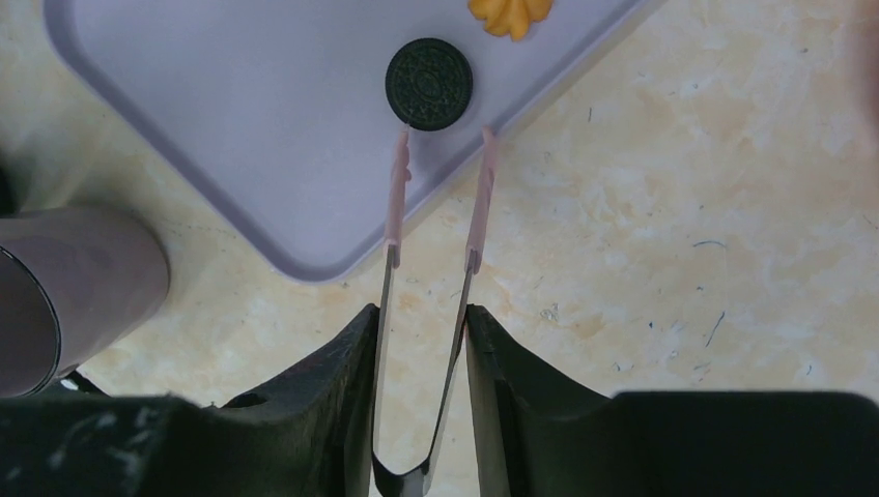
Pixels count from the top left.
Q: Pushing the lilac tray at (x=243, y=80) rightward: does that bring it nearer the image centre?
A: Yes
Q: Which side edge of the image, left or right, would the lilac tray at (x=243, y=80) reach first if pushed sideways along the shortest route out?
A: Left
